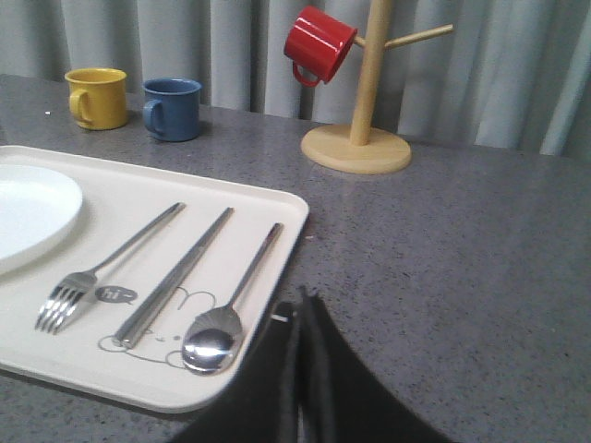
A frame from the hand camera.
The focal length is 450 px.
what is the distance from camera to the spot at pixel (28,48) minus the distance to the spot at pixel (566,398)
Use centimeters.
51.1

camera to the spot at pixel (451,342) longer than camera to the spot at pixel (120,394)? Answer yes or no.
Yes.

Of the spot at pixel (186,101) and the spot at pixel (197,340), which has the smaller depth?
spot at pixel (197,340)

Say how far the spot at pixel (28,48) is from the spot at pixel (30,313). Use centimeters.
66.1

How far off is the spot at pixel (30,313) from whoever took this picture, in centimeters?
31.8

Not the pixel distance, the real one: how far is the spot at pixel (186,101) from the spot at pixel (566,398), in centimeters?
50.9

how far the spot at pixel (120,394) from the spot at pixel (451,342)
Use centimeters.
22.0

